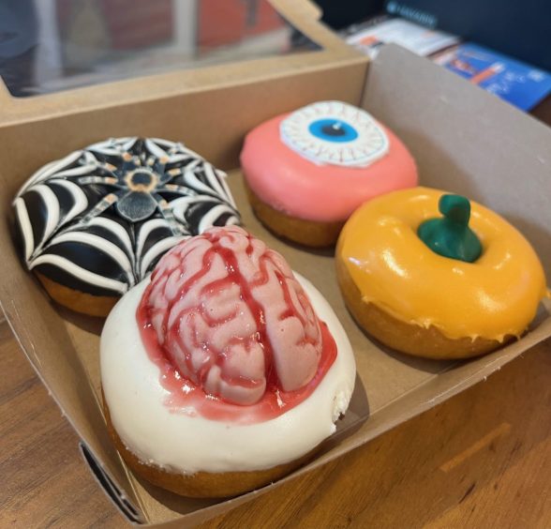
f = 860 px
Looking at this photo, what's the depth of the surface at (445,338)? I need it in meters. Reply in plain English. Answer: From the viewpoint of this photo, the surface at (445,338) is 0.380 m away.
The white icing on doughnut at (200,431) and the surface at (456,405): which one is nearer to the camera? Reply in plain English. Answer: Depth-wise, of the white icing on doughnut at (200,431) and the surface at (456,405), the nearer is the white icing on doughnut at (200,431).
Let me check the distance from the pink icing doughnut at (316,176) to the white icing on doughnut at (200,431). I need it in meters. Reply in plain English. Answer: From the pink icing doughnut at (316,176) to the white icing on doughnut at (200,431) it is 0.161 m.
Checking: how far is the surface at (368,404) from the surface at (456,405)? I need it in meters. Reply in plain English. Answer: The real-world distance between the surface at (368,404) and the surface at (456,405) is approximately 0.039 m.
Find the distance between the pink icing doughnut at (316,176) and the camera. I need it in meters. Reply in plain English. Answer: The distance between the lens and the pink icing doughnut at (316,176) is 0.433 m.
